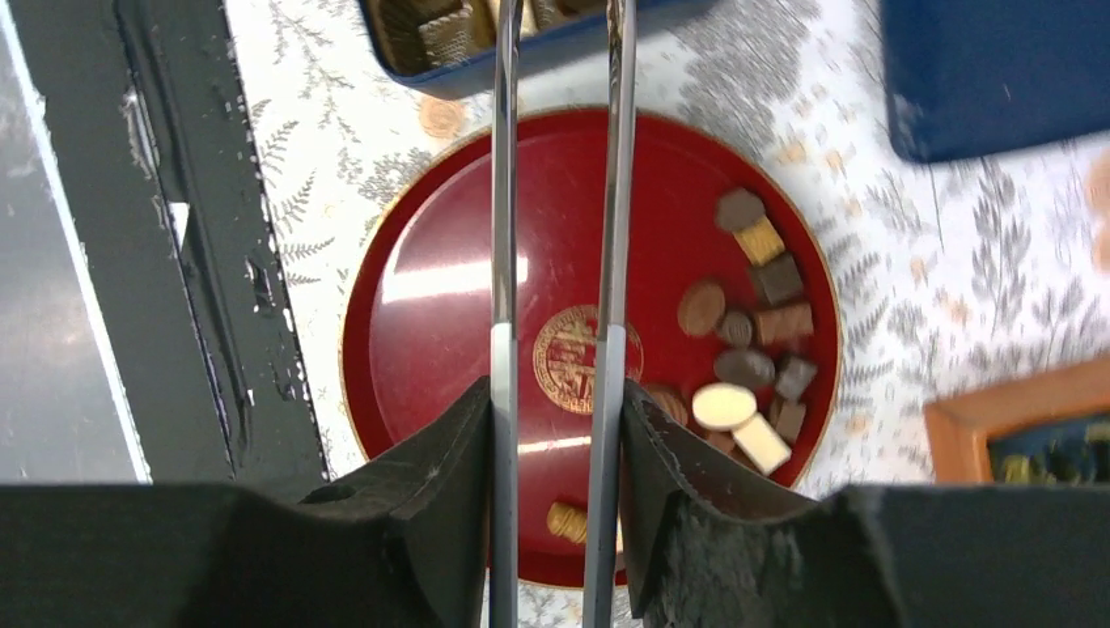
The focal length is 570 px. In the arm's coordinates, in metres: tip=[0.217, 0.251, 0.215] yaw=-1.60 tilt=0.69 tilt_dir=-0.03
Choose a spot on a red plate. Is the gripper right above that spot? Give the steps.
Red plate: pixel (418, 310)
Where the gripper would land: (560, 288)
Offset right in the image ≈ -0.090 m
Offset up in the image ≈ -0.014 m
Image right, in the arm's axes = (cos(yaw), sin(yaw)) = (cos(-1.60), sin(-1.60)) = (-0.029, -1.000)
Image up, in the arm's axes = (-sin(yaw), cos(yaw)) = (1.000, -0.029)
Move = offset right * image right + offset up * image up = -0.090 * (-0.029, -1.000) + (-0.014) * (1.000, -0.029) = (-0.011, 0.090) m
Target = tip + move = (0.217, 0.251) + (-0.011, 0.090) = (0.206, 0.341) m
Distance to move = sqrt((-0.011)^2 + 0.090^2) = 0.091 m
Lined up (within 0.02 m)? 0.091 >= 0.02, so no
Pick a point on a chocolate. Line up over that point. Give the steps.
Chocolate: pixel (776, 278)
Where the gripper would land: (560, 288)
Offset right in the image ≈ 0.130 m
Offset up in the image ≈ 0.008 m
Image right, in the arm's axes = (cos(yaw), sin(yaw)) = (cos(-1.60), sin(-1.60)) = (-0.029, -1.000)
Image up, in the arm's axes = (-sin(yaw), cos(yaw)) = (1.000, -0.029)
Move = offset right * image right + offset up * image up = 0.130 * (-0.029, -1.000) + 0.008 * (1.000, -0.029) = (0.004, -0.130) m
Target = tip + move = (0.217, 0.251) + (0.004, -0.130) = (0.221, 0.121) m
Distance to move = sqrt(0.004^2 + (-0.130)^2) = 0.130 m
Lined up before moving (within 0.02 m)? 0.130 >= 0.02, so no
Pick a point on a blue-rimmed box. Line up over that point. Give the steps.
Blue-rimmed box: pixel (564, 42)
Where the gripper would land: (560, 288)
Offset right in the image ≈ 0.003 m
Offset up in the image ≈ 0.131 m
Image right, in the arm's axes = (cos(yaw), sin(yaw)) = (cos(-1.60), sin(-1.60)) = (-0.029, -1.000)
Image up, in the arm's axes = (-sin(yaw), cos(yaw)) = (1.000, -0.029)
Move = offset right * image right + offset up * image up = 0.003 * (-0.029, -1.000) + 0.131 * (1.000, -0.029) = (0.131, -0.007) m
Target = tip + move = (0.217, 0.251) + (0.131, -0.007) = (0.348, 0.244) m
Distance to move = sqrt(0.131^2 + (-0.007)^2) = 0.131 m
Lined up before moving (within 0.02 m)? 0.131 >= 0.02, so no
